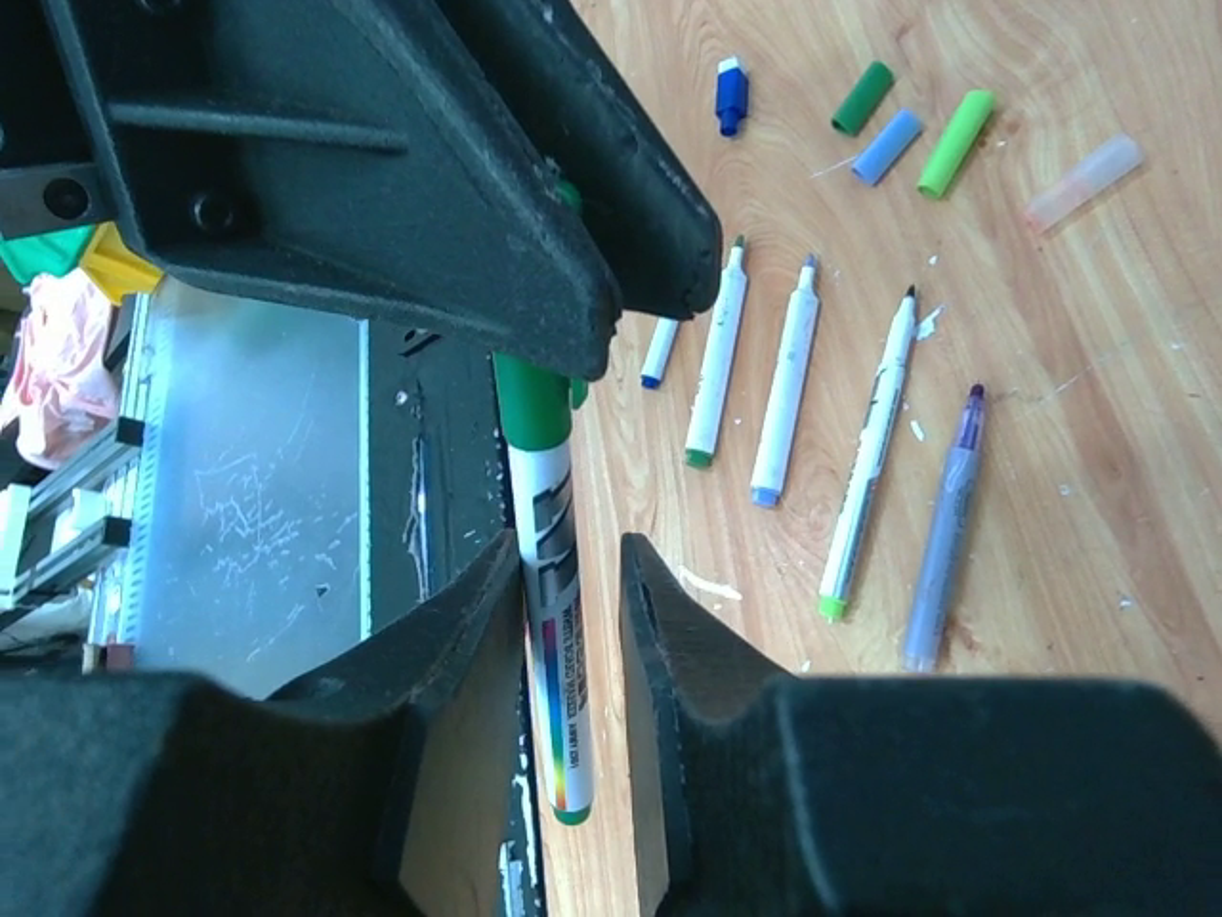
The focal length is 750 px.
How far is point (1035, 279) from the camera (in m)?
0.269
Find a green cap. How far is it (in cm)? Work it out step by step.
Position in the image: (957, 142)
Edge pixels: (926, 196), (984, 91)
Apparent size = sqrt((984 - 926)^2 + (196 - 91)^2) = 120 px
True size ≈ 4.5 cm
Depth = focal length * true size / apparent size = 750 * 4.5 / 120 = 28.1 cm
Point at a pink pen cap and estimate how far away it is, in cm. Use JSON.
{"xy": [1117, 157], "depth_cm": 25.7}
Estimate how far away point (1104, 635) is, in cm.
23.2
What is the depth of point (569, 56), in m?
0.091
